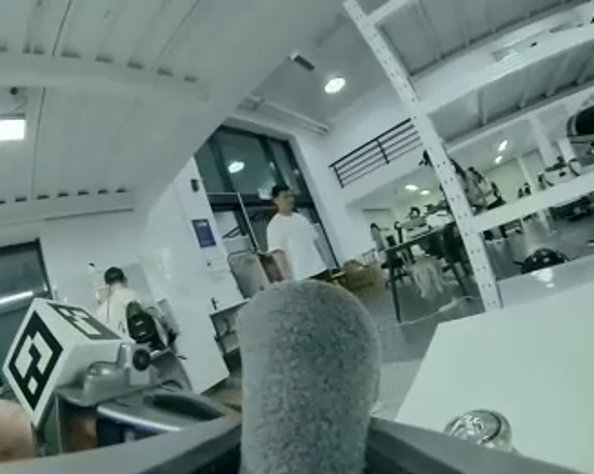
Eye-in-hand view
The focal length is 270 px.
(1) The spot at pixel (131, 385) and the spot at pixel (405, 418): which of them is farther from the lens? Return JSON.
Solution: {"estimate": "spot at pixel (405, 418)"}
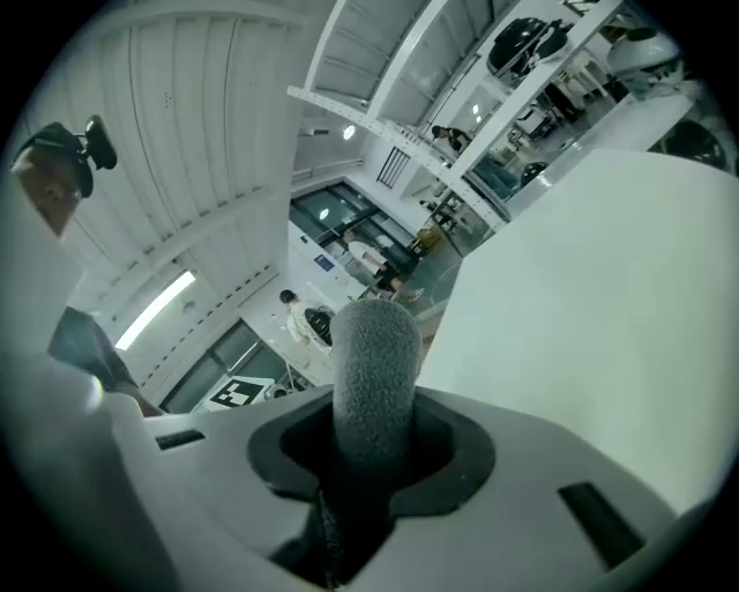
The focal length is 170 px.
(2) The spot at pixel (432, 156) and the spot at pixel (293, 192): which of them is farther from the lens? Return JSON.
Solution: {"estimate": "spot at pixel (293, 192)"}
